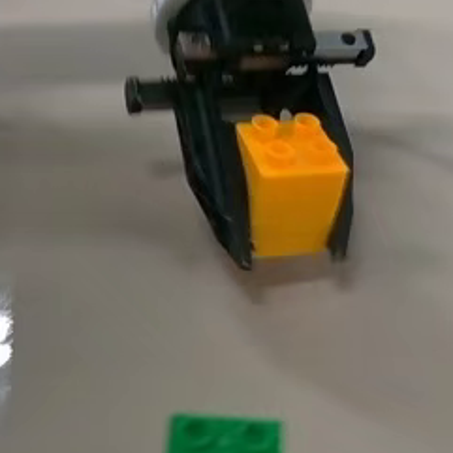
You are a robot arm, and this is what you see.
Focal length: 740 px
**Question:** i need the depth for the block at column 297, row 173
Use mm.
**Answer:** ~247 millimetres

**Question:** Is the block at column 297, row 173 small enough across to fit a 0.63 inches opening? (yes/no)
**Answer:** No

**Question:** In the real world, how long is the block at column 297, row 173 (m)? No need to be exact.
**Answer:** ~0.05 metres

